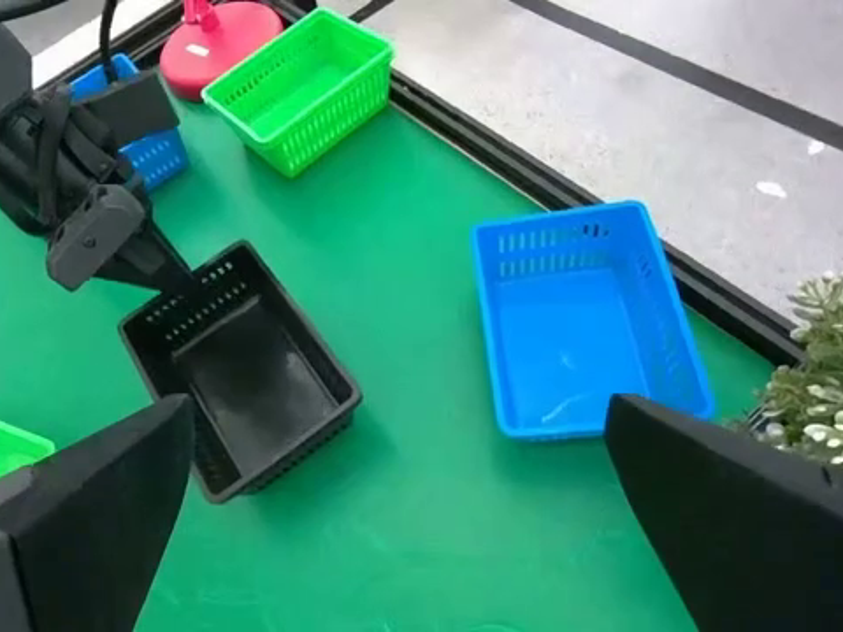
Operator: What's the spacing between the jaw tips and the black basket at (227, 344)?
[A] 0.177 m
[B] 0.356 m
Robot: [B] 0.356 m
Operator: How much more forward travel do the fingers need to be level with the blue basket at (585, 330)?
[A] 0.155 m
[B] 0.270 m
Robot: [B] 0.270 m
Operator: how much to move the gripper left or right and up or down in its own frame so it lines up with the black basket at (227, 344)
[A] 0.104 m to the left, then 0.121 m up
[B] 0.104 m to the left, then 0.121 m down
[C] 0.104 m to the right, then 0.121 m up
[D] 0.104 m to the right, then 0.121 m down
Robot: [B] 0.104 m to the left, then 0.121 m down
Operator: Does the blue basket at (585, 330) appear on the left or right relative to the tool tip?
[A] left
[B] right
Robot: [B] right
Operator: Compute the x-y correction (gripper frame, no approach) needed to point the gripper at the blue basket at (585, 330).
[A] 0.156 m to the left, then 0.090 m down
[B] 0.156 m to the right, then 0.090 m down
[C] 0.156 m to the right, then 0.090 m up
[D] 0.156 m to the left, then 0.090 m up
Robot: [B] 0.156 m to the right, then 0.090 m down
